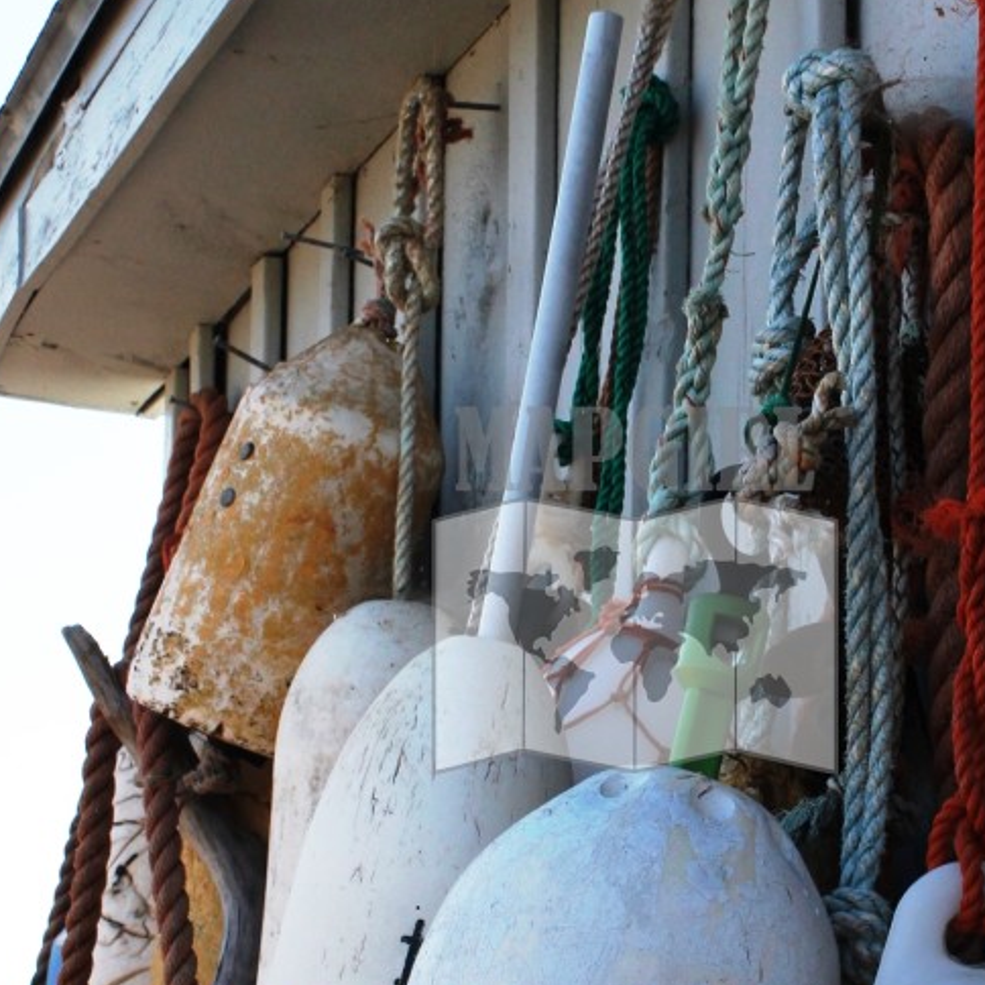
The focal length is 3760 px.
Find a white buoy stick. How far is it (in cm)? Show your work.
Pixel: (556, 300)
Opposite edges: (491, 635), (611, 17)
Apparent size = √((611 - 491)² + (635 - 17)²) = 630 px
Actual size ≈ 42.0 cm
Depth = focal length · actual size / apparent size = 3760 · 42.0 / 630 = 250.7 cm
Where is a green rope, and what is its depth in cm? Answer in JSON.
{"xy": [870, 578], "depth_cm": 211.7}
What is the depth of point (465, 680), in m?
2.360
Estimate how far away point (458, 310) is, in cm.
300.1
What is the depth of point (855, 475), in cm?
213.2
